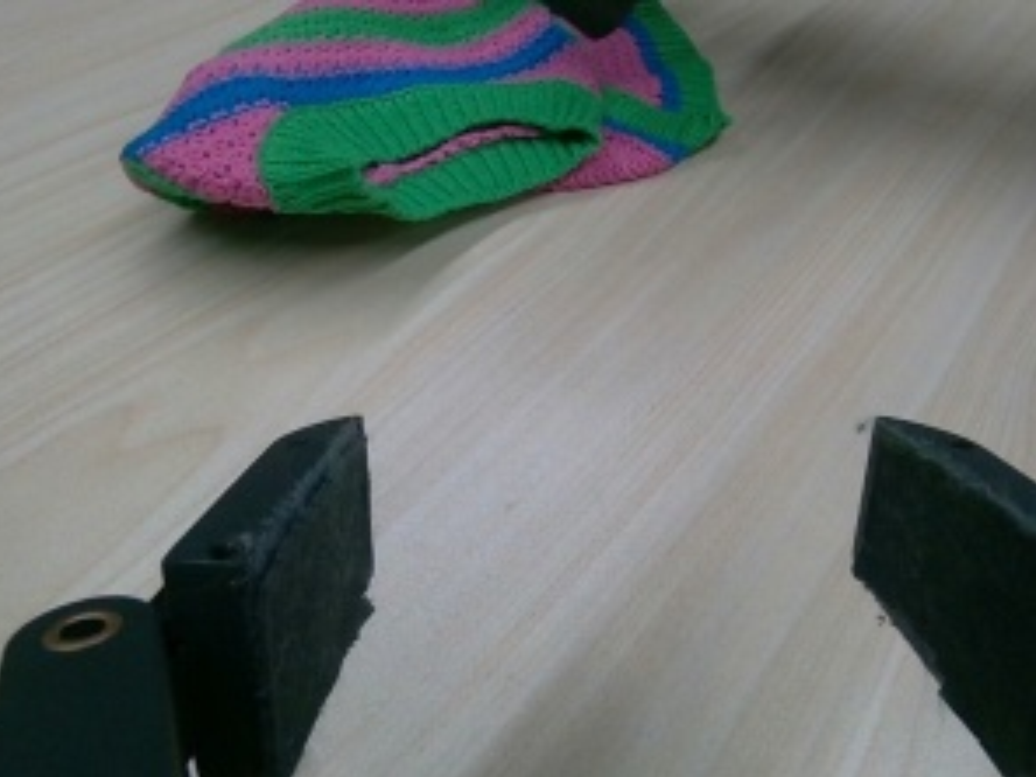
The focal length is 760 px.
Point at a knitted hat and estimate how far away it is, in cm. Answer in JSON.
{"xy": [407, 110], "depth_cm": 23.0}
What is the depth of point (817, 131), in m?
0.28
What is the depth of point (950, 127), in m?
0.29
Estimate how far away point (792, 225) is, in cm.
24.4
